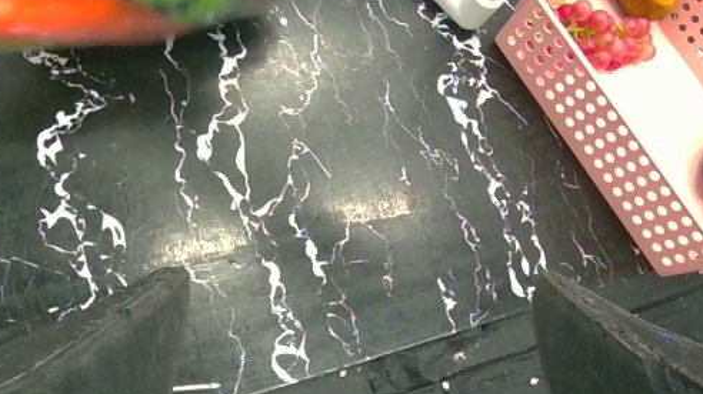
Q1. Do I correct left or right to get aligned with the pink basket at 616,106?
A1. Right

Q2. Where along the depth axis is the pink basket at 616,106, counting from the camera?
A2. About 48.5 cm

